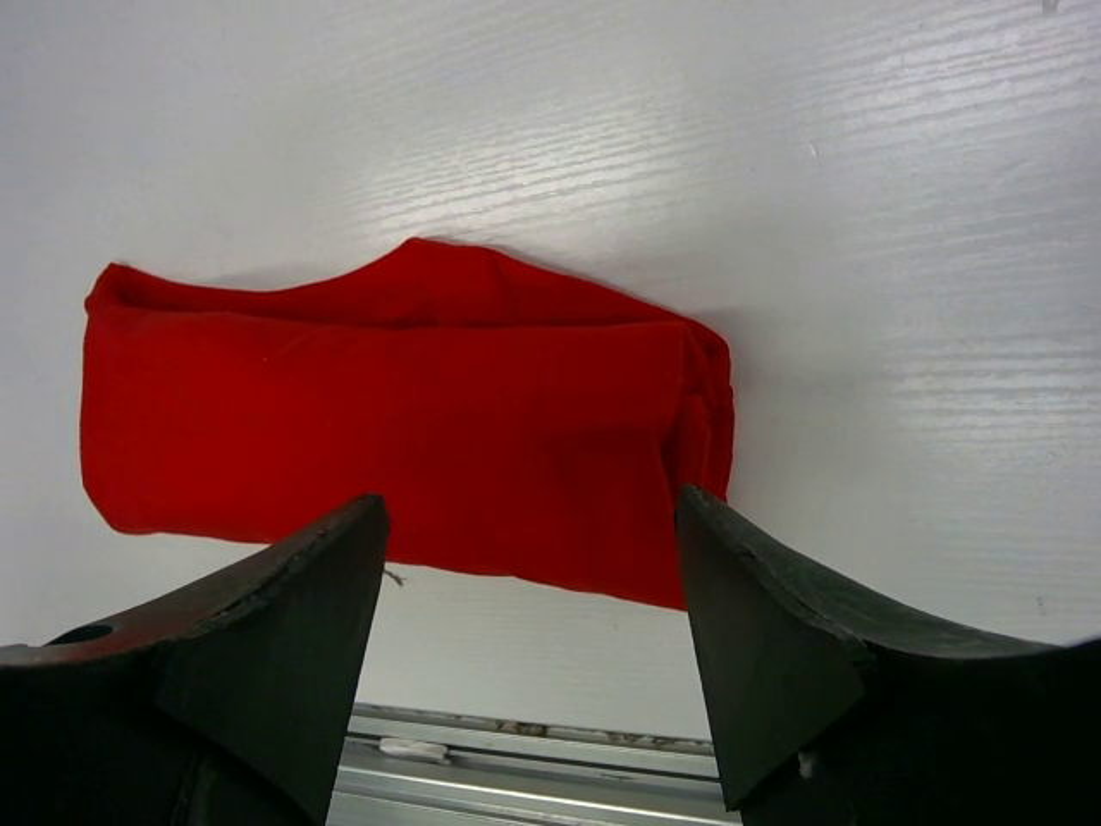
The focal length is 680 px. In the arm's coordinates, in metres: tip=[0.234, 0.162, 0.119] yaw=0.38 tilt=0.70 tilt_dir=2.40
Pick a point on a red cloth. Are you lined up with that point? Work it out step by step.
Red cloth: at (528, 412)
Going straight down, the gripper lands at: (591, 448)
Gap right in the picture ≈ -0.018 m
Gap up in the picture ≈ 0.009 m
Picture right, in the arm's axes = (cos(yaw), sin(yaw)) = (cos(0.38), sin(0.38)) = (0.929, 0.371)
Picture up, in the arm's axes = (-sin(yaw), cos(yaw)) = (-0.371, 0.929)
Move = gap right × picture right + gap up × picture up = -0.018 × (0.929, 0.371) + 0.009 × (-0.371, 0.929) = (-0.020, 0.002) m
New position = tip + move = (0.234, 0.162) + (-0.020, 0.002) = (0.214, 0.164) m
Distance to move = √((-0.020)² + 0.002²) = 0.02010 m
Lined up (within 0.02 m)? 0.02010 ≥ 0.02, so no
